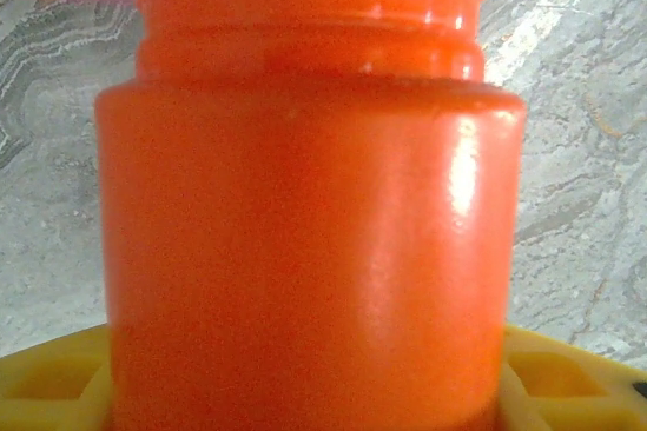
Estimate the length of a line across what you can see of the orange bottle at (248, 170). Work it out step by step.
Physical span: about 5.4 cm
Edges: (100, 170), (517, 170)
Apparent span = 517 - 100 = 417 px
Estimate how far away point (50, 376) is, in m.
0.07
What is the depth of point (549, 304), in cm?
14.5
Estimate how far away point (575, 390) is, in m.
0.07
